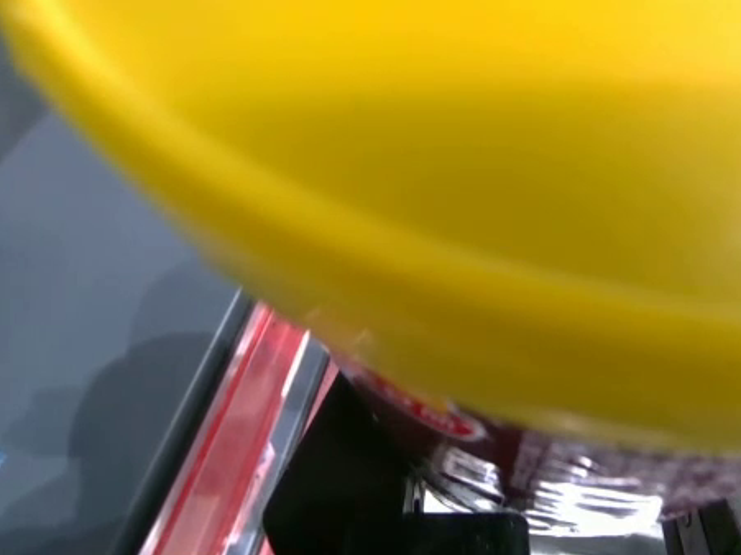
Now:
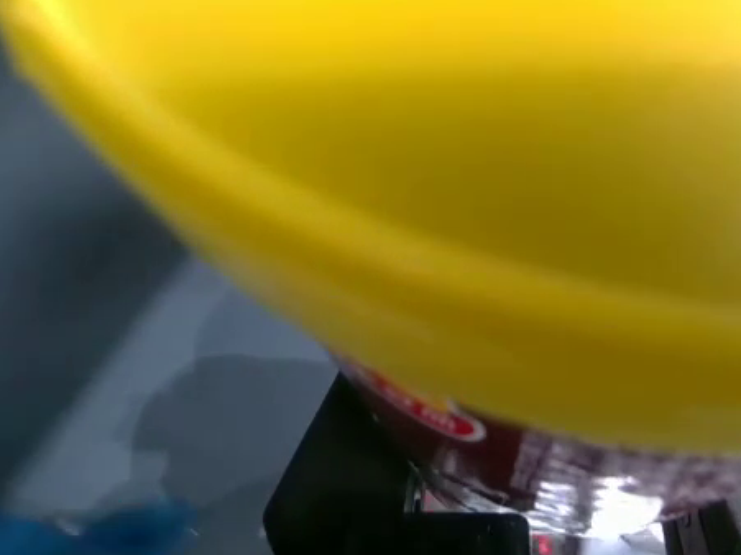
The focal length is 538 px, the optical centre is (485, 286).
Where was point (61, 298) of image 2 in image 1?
out of view
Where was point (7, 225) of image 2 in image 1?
out of view
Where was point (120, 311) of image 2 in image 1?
out of view
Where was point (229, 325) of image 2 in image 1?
[33, 224]
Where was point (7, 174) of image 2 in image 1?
out of view
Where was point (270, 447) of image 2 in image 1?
[86, 357]
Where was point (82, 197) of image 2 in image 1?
out of view
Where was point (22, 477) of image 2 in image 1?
out of view
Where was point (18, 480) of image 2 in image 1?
out of view
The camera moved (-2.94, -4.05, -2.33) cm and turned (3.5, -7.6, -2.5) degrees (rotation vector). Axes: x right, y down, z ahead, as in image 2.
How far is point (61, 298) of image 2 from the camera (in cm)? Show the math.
Match in image 1: out of view, so can't triangulate
Depth by eye ≈ 26.6 cm
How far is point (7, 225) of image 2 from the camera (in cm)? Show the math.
Match in image 1: out of view, so can't triangulate
Depth by eye ≈ 28.1 cm
